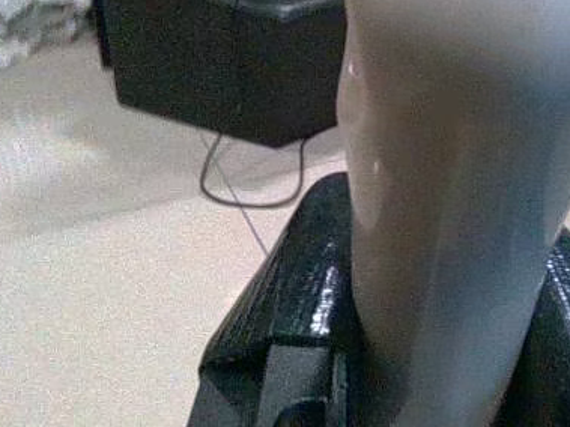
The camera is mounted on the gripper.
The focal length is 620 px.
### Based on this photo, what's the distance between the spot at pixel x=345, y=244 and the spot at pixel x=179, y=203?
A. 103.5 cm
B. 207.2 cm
A.

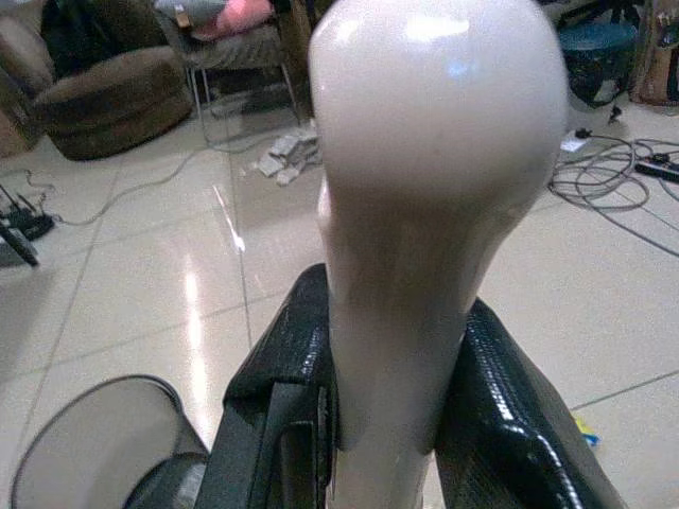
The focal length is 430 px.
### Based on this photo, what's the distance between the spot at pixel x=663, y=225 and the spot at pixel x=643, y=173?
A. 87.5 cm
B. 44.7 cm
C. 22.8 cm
C.

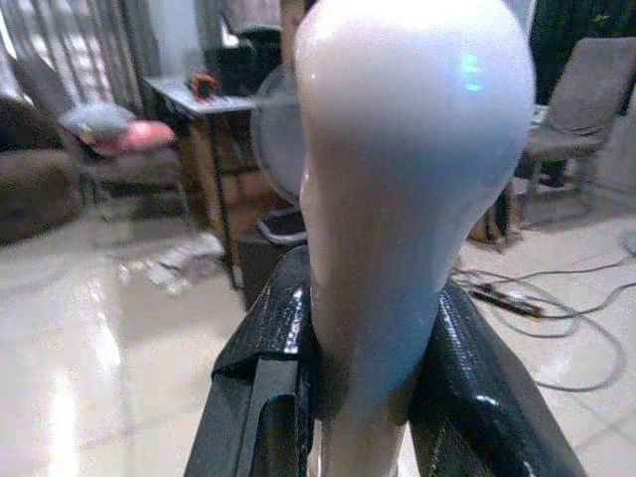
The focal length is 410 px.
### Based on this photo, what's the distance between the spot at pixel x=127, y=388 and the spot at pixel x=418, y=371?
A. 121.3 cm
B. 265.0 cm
A.

